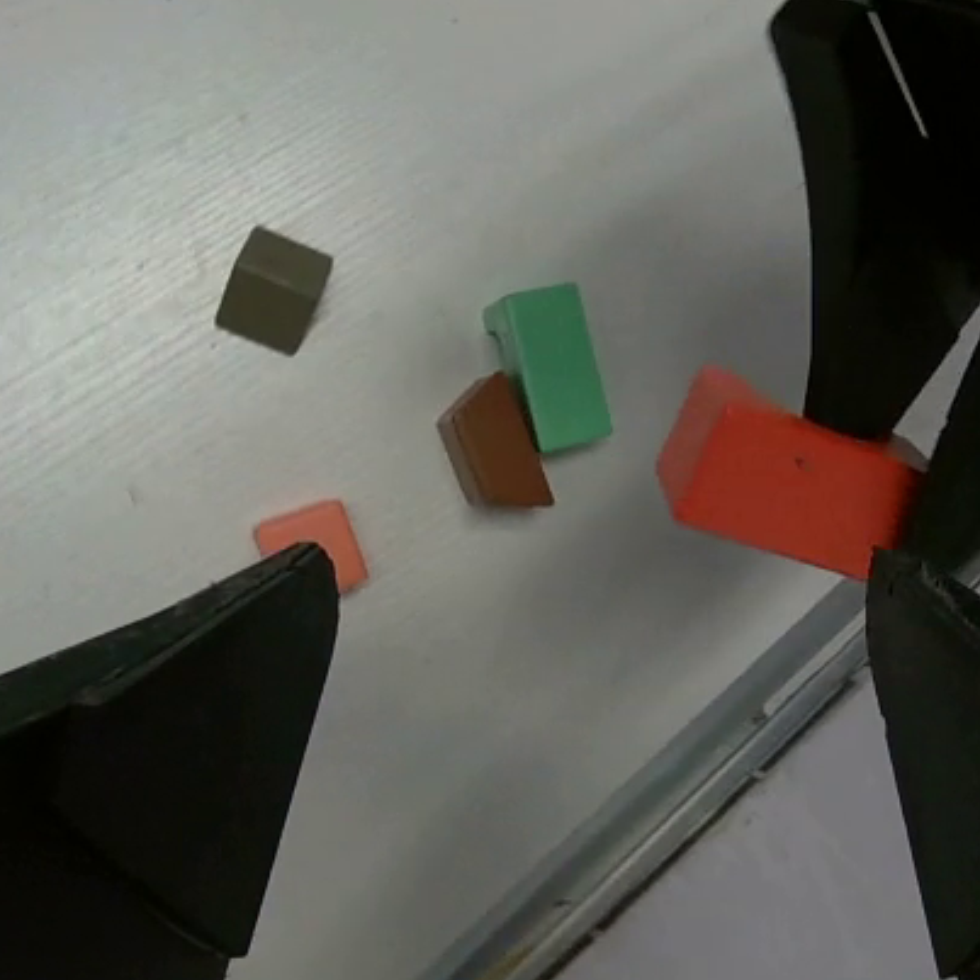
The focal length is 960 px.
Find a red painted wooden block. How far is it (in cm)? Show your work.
Position in the image: (759, 477)
Endpoints: (671, 434), (897, 524)
Size in the image = √((897 - 671)² + (524 - 434)²) = 243 px
Physical size ≈ 5.5 cm
Depth = focal length · physical size / size in the image = 960 · 5.5 / 243 = 21.7 cm
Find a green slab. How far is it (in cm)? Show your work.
Position in the image: (538, 329)
Endpoints: (528, 290), (567, 448)
Size in the image = √((567 - 528)² + (448 - 290)²) = 163 px
Physical size ≈ 5.9 cm
Depth = focal length · physical size / size in the image = 960 · 5.9 / 163 = 34.7 cm
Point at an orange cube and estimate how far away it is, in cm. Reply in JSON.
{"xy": [322, 524], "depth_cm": 31.9}
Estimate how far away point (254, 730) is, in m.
0.119
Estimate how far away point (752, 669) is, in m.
0.418
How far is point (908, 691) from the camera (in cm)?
12.6
